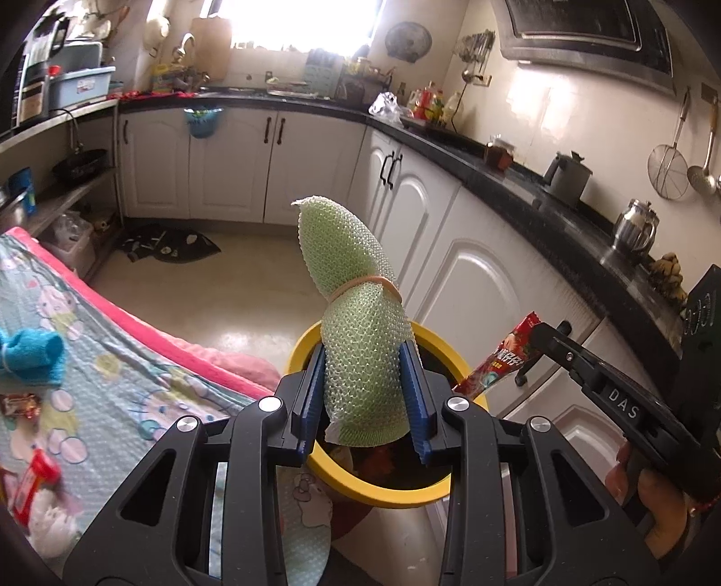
From the camera's viewpoint, is the spot at pixel (x=550, y=485) closer in than the spot at pixel (x=244, y=78)? Answer yes or no.
Yes.
Not the pixel distance, the real one: how far is the spot at pixel (x=244, y=78) from the spot at pixel (x=401, y=176)? Measure in cm.
131.8 cm.
Which of these two is further from the camera: the spot at pixel (x=401, y=176), the spot at pixel (x=232, y=172)?
The spot at pixel (x=232, y=172).
The spot at pixel (x=275, y=330) closer than the spot at pixel (x=385, y=97)? Answer yes or no.
Yes.
